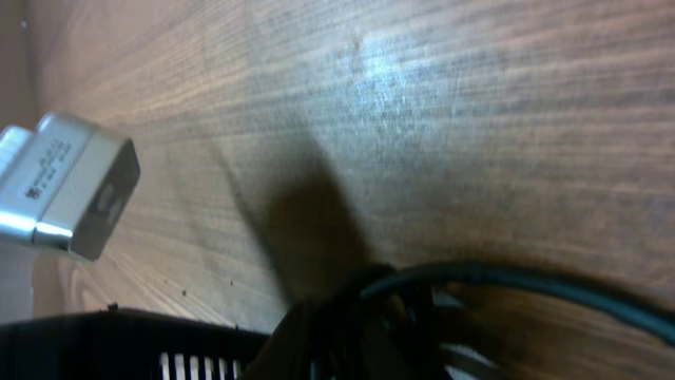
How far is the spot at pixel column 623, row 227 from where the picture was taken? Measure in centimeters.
7.2 cm
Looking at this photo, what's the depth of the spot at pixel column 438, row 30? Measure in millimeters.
94 mm
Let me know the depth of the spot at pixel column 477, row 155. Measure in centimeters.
9.1 cm
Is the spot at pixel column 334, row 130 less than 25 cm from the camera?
Yep
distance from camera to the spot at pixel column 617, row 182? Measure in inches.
2.8 in
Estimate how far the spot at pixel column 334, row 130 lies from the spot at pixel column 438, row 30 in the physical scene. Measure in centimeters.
4.7 cm
